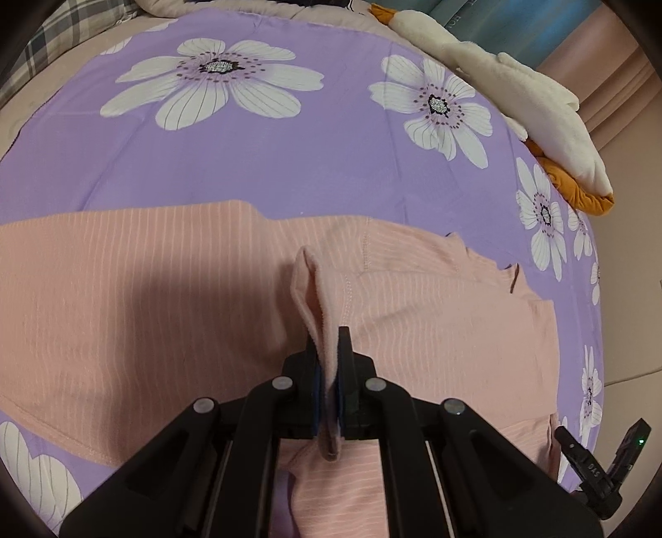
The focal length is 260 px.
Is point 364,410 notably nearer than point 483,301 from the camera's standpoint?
Yes

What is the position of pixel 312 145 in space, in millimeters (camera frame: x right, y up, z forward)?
(-17, 107, 198)

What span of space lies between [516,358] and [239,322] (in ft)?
0.82

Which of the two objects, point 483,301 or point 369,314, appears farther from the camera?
point 483,301

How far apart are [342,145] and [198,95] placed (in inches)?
5.81

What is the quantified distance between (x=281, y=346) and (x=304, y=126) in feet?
0.62

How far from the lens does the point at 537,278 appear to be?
29.4cm

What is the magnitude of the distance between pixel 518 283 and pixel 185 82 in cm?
42.8

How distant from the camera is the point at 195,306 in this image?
10.9 cm

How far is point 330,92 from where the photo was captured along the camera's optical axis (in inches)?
9.87

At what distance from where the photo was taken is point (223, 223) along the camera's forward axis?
0.12 metres

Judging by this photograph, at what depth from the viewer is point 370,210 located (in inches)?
7.61

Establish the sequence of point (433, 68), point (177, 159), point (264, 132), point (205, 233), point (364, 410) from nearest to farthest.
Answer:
point (364, 410) < point (205, 233) < point (177, 159) < point (264, 132) < point (433, 68)

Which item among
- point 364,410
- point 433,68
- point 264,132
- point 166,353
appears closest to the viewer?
point 364,410

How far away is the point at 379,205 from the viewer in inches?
7.86

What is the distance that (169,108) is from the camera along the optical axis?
0.15 metres

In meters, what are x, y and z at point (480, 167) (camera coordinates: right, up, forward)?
(0.223, 0.155, 0.312)

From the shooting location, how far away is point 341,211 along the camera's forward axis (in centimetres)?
18.0

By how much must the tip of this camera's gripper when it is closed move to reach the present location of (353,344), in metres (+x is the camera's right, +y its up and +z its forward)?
(0.012, -0.006, 0.006)

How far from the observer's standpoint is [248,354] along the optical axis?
112 millimetres

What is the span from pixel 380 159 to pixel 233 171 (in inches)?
5.58

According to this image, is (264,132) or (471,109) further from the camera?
(471,109)

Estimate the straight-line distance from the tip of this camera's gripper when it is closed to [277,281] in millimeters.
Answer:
41

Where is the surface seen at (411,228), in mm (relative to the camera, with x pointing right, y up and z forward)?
(64, 34, 194)

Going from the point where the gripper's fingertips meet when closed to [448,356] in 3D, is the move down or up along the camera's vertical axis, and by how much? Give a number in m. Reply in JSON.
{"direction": "down", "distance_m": 0.026}

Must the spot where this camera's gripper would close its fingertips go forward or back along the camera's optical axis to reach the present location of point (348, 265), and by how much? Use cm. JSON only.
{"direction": "forward", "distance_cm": 2.7}
